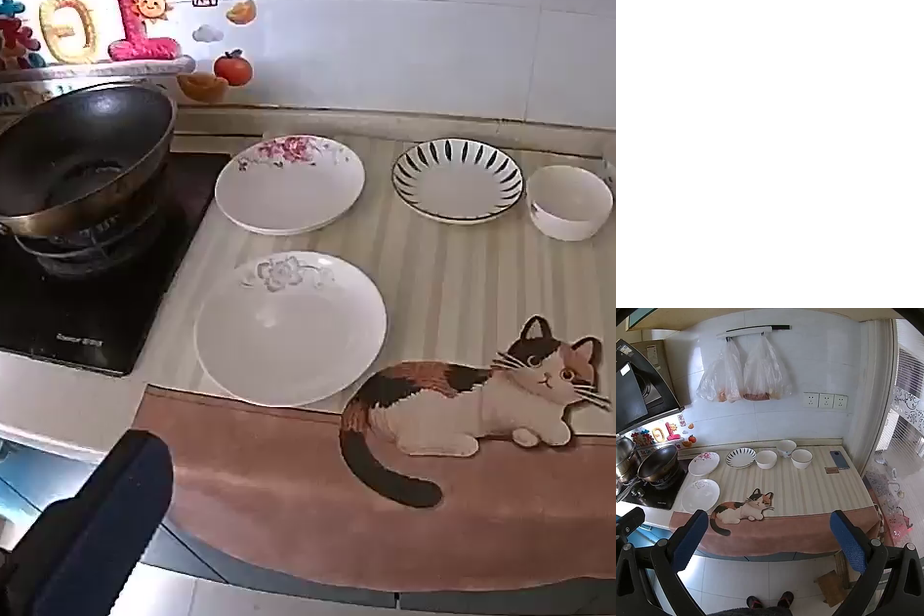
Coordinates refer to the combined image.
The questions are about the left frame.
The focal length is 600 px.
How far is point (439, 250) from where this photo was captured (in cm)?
73.1

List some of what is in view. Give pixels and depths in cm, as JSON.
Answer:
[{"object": "black wok", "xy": [72, 162], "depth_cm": 80.0}, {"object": "stove", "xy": [21, 298], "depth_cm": 75.3}, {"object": "black-striped plate", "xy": [457, 178], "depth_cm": 81.5}, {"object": "pink-flowered plate", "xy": [291, 183], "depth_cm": 85.0}, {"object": "large white plate", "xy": [291, 330], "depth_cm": 68.0}]

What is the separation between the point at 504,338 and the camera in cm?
63.6

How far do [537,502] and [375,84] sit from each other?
618 millimetres

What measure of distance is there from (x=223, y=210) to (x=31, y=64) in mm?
504

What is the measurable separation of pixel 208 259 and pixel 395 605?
0.746 metres

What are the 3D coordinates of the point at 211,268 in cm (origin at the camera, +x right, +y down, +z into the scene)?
(-12.4, -4.9, 76.0)

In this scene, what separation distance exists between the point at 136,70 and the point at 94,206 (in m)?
0.357

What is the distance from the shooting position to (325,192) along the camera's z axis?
0.828 m

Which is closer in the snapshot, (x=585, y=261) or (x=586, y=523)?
(x=586, y=523)

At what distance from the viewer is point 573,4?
65.4 cm

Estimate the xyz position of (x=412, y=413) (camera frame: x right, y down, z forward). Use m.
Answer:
(0.104, 0.108, 0.594)

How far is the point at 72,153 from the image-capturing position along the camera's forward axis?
0.803m

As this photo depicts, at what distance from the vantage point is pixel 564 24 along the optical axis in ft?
2.233

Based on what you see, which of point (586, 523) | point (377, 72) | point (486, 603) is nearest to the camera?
point (586, 523)

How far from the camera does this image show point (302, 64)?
833 millimetres

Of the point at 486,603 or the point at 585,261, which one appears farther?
the point at 486,603

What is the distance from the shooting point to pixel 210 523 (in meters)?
0.650
